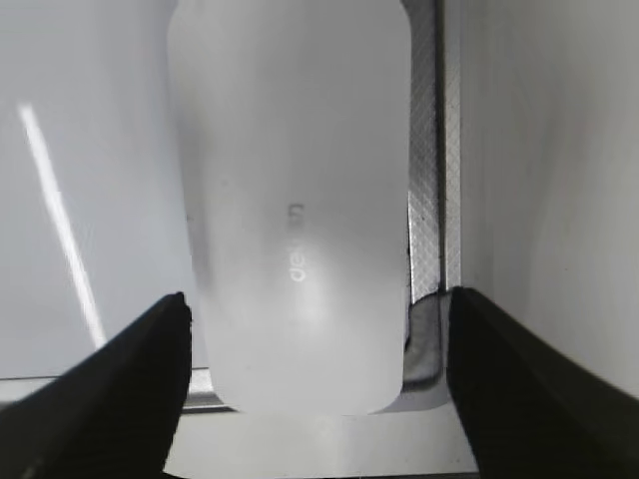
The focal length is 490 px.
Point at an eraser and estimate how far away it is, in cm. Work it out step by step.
Location: (290, 200)
Edges: (186, 207), (404, 207)
Size in the image = 404 − 186 = 218 px
Actual size ≈ 6.1 cm
Distance = focal length × actual size ÷ size in the image = 490 × 6.1 ÷ 218 = 13.7 cm
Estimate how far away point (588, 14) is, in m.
0.156
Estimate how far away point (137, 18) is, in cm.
15.7
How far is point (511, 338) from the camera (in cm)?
9.2
